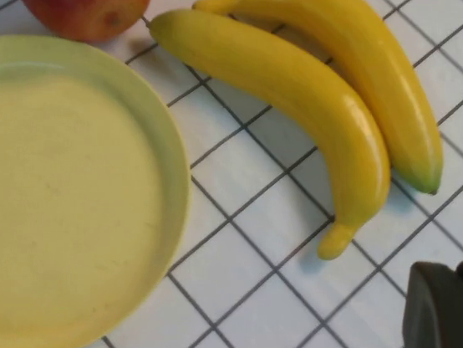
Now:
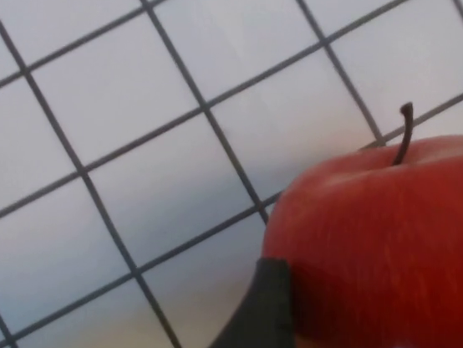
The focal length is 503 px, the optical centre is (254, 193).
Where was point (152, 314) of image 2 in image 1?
out of view
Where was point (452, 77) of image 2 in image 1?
out of view
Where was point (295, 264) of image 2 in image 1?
moved
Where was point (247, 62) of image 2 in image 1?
out of view
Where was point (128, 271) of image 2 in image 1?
out of view
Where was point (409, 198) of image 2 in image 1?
out of view
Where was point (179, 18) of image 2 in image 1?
out of view
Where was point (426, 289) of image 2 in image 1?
out of view
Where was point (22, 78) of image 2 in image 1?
out of view
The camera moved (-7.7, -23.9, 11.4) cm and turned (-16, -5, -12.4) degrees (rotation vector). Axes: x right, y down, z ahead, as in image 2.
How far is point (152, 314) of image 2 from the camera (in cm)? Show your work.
In image 1: out of view, so can't triangulate
Estimated depth: about 17.0 cm
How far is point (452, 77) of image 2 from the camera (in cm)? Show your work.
In image 1: out of view, so can't triangulate
Estimated depth: about 17.0 cm
